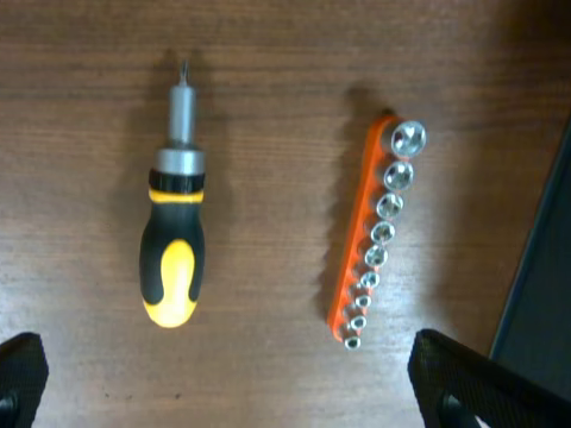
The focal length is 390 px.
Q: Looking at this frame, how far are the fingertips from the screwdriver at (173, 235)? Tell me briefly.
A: That's about 3.1 in.
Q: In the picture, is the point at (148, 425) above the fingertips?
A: No.
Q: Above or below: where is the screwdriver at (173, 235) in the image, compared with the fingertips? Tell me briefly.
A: In the image, the screwdriver at (173, 235) is above the fingertips.
